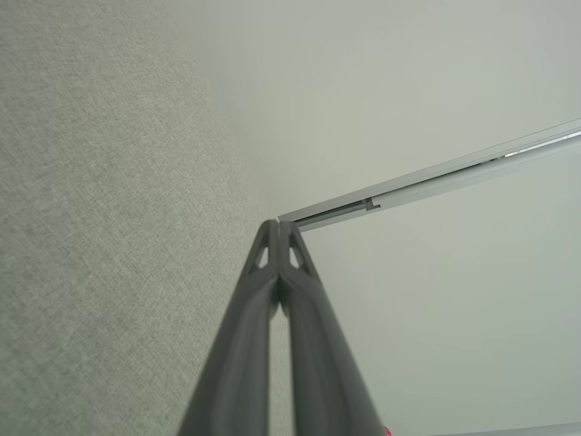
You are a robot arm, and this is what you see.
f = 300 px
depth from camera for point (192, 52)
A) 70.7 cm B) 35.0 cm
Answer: B) 35.0 cm
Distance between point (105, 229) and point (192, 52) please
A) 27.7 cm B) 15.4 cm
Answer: A) 27.7 cm
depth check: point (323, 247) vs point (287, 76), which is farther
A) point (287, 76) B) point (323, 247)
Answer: B) point (323, 247)
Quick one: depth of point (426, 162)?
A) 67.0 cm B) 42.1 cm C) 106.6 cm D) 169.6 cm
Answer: A) 67.0 cm
